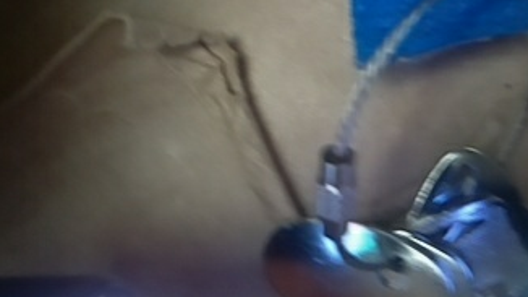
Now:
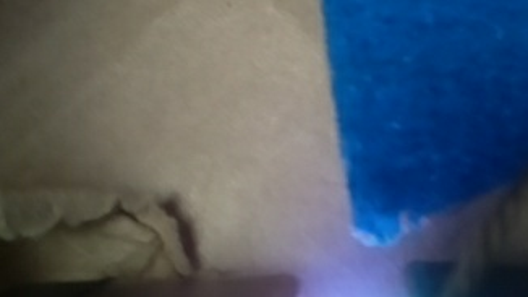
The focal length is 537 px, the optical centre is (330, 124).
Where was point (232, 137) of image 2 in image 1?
[277, 2]
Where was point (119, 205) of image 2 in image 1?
[200, 38]
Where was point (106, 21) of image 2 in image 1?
out of view
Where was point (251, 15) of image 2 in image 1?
out of view
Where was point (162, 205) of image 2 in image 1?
[228, 42]
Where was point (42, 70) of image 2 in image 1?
out of view
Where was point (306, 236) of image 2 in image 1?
[323, 75]
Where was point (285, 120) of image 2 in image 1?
out of view
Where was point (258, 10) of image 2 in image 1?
out of view
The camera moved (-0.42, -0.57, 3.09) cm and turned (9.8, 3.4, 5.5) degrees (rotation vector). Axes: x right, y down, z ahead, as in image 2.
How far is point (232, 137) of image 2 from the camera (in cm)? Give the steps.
In image 1: (277, 2)
Lens distortion: small
Corrected for the turn = (277, 2) rotated by (-9.8, -3.4, -5.5) degrees = (239, 102)
Disparity in y = 102 − 137 = -35 px
Pixels from centre = 102 − 124 = -22 px
Depth = (focal length × move down − pixels from centre × move ahead) ÷ disparity = (537 × (-0.57) − (-22) × 3.09) ÷ (-35) = (-306.09 − (-67.98)) ÷ (-35) = -238.11 ÷ (-35) = 6.8 cm
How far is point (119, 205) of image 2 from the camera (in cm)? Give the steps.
In image 1: (200, 38)
Lens distortion: small
Corrected for the turn = (200, 38) rotated by (-9.8, -3.4, -5.5) degrees = (164, 144)
Disparity in y = 144 − 205 = -61 px
Pixels from centre = 144 − 124 = 20 px
Depth = (focal length × move down − pixels from centre × move ahead) ÷ disparity = (537 × (-0.57) − 20 × 3.09) ÷ (-61) = (-306.09 − 61.8) ÷ (-61) = -367.89 ÷ (-61) = 6.0 cm
